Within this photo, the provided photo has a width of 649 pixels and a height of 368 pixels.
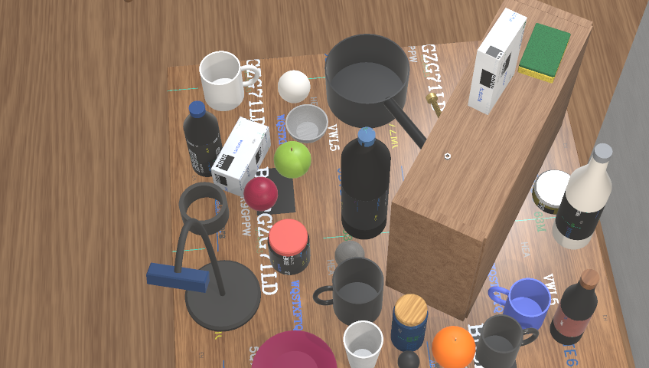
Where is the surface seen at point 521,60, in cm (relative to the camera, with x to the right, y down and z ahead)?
(33.8, -21.0, 190.7)

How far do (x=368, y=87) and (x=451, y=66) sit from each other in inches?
7.26

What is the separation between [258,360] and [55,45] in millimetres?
1470

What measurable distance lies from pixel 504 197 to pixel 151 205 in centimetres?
129.8

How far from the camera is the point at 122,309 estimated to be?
8.956ft

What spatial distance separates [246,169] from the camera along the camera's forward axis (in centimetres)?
213.9

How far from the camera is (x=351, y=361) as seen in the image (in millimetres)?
1959

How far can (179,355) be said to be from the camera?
2.029 metres

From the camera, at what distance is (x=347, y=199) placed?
202.8cm

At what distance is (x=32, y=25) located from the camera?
316.1 centimetres

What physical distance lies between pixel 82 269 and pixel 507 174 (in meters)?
1.339

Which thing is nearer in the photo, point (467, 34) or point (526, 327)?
point (526, 327)

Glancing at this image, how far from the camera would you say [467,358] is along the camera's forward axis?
6.433 ft

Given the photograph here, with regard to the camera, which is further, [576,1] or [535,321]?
[576,1]

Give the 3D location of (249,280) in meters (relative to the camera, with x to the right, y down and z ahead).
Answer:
(-0.141, 0.180, 2.081)

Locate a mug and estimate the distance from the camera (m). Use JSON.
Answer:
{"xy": [222, 73], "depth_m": 2.310}

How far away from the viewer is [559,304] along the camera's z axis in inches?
76.68
